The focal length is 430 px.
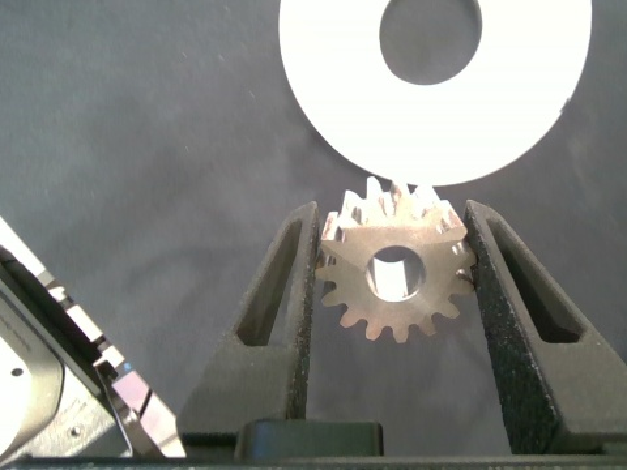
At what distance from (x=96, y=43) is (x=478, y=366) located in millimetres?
260

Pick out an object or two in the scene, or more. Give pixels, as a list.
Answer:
- planetary gear (393,277)

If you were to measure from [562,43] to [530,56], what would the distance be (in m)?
0.015

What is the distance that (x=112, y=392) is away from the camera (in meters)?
0.346

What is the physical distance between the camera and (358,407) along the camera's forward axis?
241 millimetres

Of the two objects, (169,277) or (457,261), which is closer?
(457,261)

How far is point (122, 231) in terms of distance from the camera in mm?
239

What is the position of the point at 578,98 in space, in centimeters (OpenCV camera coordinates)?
(12.6, -6.5, 19.1)

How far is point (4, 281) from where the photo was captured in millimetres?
335

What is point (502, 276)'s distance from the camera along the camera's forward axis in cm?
8.8

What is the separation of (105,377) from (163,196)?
20.5 cm

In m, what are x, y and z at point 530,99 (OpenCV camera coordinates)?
(0.102, -0.063, 0.189)

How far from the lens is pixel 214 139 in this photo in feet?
0.726

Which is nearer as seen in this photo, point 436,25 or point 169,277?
point 436,25

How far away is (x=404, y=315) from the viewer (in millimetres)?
113

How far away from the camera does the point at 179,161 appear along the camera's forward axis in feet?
0.742

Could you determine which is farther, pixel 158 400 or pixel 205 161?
pixel 158 400

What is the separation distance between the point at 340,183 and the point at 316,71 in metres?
0.055
